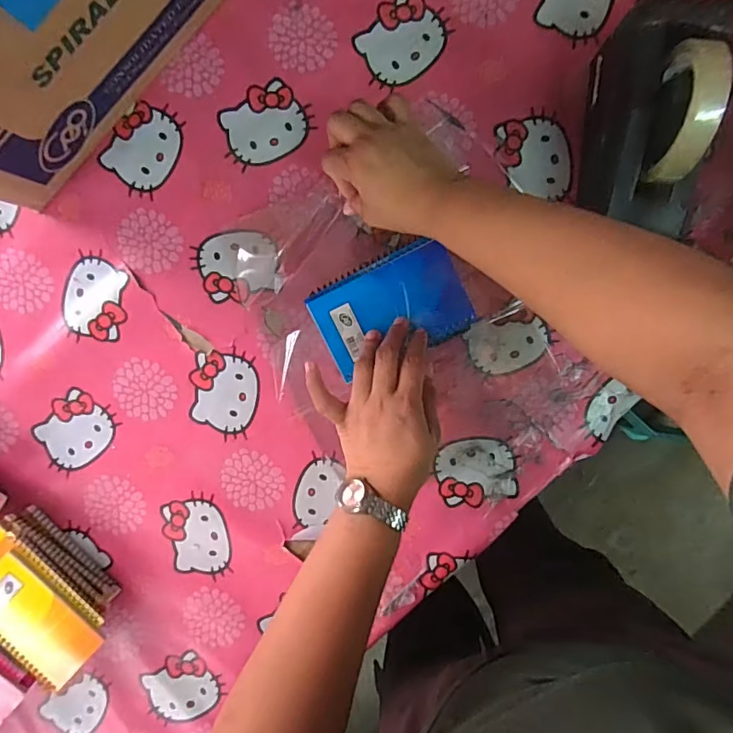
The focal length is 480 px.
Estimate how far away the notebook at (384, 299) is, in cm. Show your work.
Edge pixels: (324, 343), (459, 276)
True span ~ 13.5 cm
Span in pixels = sqrt((459 - 324)**2 + (343 - 276)**2) = 151 px
Depth = focal length * true span / span in pixels = 480 * 13.5 / 151 = 42.9 cm
